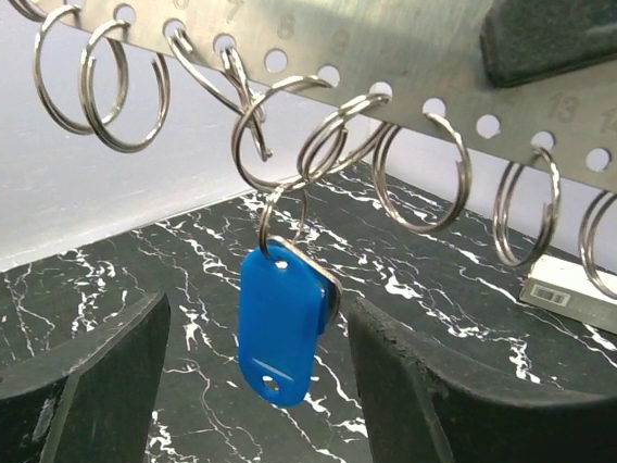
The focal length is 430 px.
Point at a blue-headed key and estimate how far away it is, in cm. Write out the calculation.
Pixel: (289, 295)
Edge pixels: (240, 307), (319, 337)
Apparent size = √((319 − 240)² + (337 − 307)²) = 85 px
Real size ≈ 2.1 cm
Distance = focal length × real size ÷ apparent size = 430 × 2.1 ÷ 85 = 10.6 cm
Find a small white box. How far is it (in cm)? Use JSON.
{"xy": [557, 285], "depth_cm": 42.9}
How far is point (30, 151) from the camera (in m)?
0.48
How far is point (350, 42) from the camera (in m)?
0.08
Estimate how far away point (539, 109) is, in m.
0.07
